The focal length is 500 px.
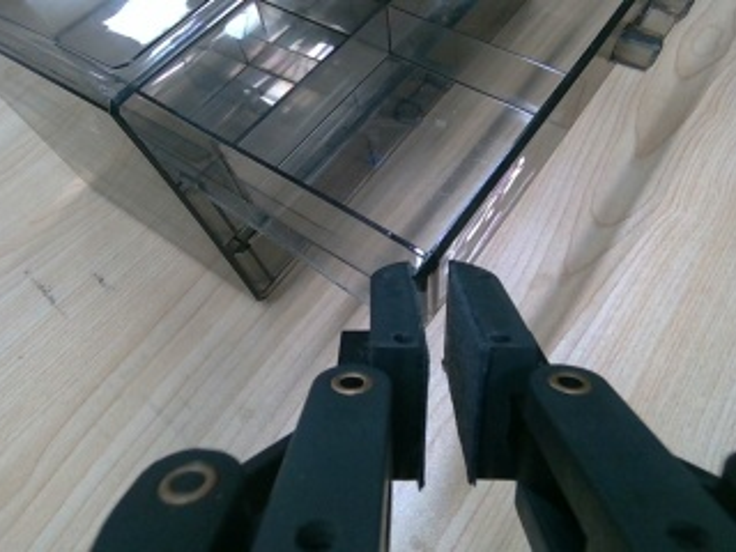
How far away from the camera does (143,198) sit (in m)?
0.188

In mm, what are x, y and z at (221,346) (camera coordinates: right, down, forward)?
(-59, 28, 202)

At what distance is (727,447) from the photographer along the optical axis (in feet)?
0.509

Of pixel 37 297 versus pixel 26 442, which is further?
pixel 37 297

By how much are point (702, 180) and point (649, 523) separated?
0.676 ft

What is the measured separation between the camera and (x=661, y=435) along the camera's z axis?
0.160m

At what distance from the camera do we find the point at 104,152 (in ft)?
0.551

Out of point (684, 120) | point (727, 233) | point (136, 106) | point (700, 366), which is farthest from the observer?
point (684, 120)

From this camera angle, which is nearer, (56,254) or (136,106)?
(136,106)

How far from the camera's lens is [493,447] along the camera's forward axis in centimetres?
7.9

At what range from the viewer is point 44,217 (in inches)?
10.04

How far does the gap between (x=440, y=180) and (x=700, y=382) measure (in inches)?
5.06

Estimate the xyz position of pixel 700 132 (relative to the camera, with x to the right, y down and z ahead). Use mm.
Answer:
(148, -64, 218)

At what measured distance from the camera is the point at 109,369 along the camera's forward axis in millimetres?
205

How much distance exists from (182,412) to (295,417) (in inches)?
1.75

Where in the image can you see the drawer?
(350,150)

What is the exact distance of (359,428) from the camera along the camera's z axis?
6.2cm

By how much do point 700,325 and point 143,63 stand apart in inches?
7.74
